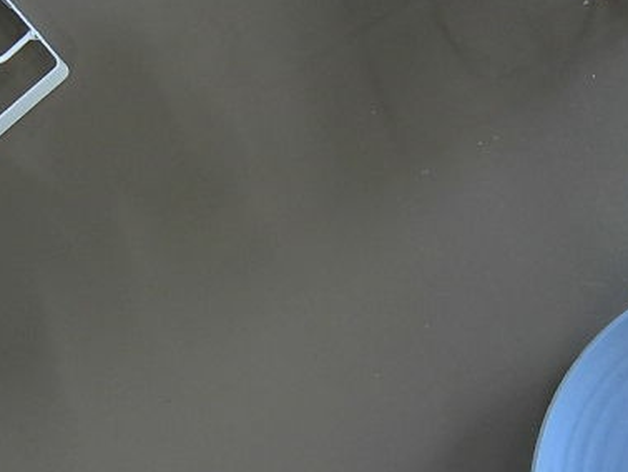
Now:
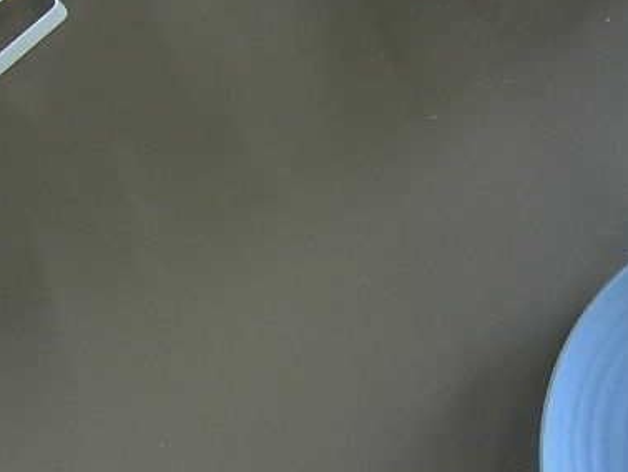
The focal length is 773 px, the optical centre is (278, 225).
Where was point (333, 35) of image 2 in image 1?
[326, 92]
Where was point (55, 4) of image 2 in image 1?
[57, 63]
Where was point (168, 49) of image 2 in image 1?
[167, 106]
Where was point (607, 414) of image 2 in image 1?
[596, 465]
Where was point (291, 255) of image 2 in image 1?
[287, 307]
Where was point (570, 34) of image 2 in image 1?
[557, 90]
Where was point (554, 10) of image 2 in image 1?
[541, 67]
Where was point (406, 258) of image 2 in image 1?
[399, 311]
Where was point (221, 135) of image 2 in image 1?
[219, 190]
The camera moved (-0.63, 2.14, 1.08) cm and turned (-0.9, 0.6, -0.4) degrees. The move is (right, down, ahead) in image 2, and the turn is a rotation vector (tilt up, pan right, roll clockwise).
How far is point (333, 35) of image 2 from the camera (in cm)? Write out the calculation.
Same point in image 1: (326, 92)
Lens distortion: small
Corrected for the turn = (326, 92) rotated by (0.9, -0.6, 0.4) degrees = (319, 80)
Parallax in y = 80 - 35 = 45 px
Pixels from centre = 80 - 225 = -145 px
Depth = (focal length × move down - pixels from centre × move ahead) / parallax = (773 × 2.14 - (-145) × 1.08) / 45 = (1654.22 - (-156.6)) / 45 = 1810.82 / 45 = 40.2 cm
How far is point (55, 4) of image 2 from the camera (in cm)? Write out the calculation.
Same point in image 1: (57, 63)
Lens distortion: small
Corrected for the turn = (57, 63) rotated by (0.9, -0.6, 0.4) degrees = (49, 48)
Parallax in y = 48 - 4 = 44 px
Pixels from centre = 48 - 225 = -177 px
Depth = (focal length × move down - pixels from centre × move ahead) / parallax = (773 × 2.14 - (-177) × 1.08) / 44 = (1654.22 - (-191.16)) / 44 = 1845.38 / 44 = 41.9 cm
